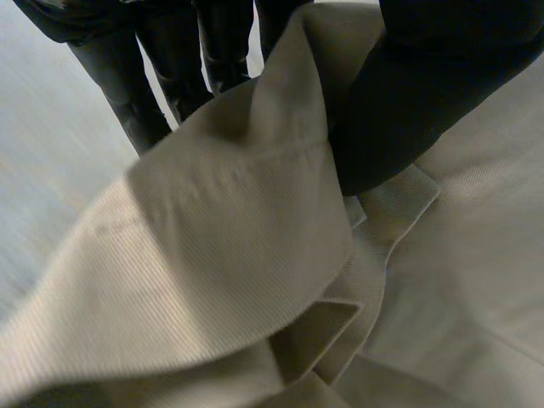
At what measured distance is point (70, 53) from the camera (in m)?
0.618

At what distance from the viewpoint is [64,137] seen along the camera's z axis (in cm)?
61.0

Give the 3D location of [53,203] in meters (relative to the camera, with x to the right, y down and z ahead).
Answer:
(-0.401, -0.006, 0.604)

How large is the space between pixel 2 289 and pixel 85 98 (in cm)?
37.4

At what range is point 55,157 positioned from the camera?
1.989 feet

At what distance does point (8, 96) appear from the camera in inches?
23.26

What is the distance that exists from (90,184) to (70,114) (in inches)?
5.33

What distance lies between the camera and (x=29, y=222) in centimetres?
59.5

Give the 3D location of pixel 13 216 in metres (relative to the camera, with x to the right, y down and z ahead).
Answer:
(-0.463, 0.017, 0.589)

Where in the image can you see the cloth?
(239, 247)

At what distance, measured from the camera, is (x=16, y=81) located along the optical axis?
0.594 m

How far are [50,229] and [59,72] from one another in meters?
0.289

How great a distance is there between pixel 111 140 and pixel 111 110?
0.186 feet

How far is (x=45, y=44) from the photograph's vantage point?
607mm

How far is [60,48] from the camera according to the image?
24.12 inches
